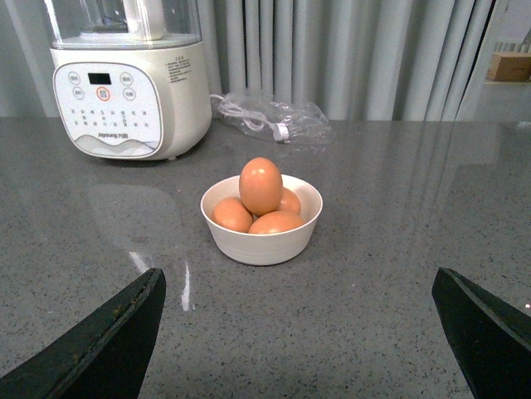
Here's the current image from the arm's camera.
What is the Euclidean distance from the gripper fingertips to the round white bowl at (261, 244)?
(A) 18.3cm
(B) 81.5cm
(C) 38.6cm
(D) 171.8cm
(A)
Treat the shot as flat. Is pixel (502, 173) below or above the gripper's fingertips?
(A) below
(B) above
(B)
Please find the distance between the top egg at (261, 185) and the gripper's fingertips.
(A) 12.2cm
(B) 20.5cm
(B)
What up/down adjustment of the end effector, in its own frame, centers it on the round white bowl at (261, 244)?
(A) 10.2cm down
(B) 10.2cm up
(A)
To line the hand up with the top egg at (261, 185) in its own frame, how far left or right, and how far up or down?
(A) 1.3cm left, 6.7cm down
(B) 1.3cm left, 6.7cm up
(A)
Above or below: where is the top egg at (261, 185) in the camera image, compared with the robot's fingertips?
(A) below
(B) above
(B)
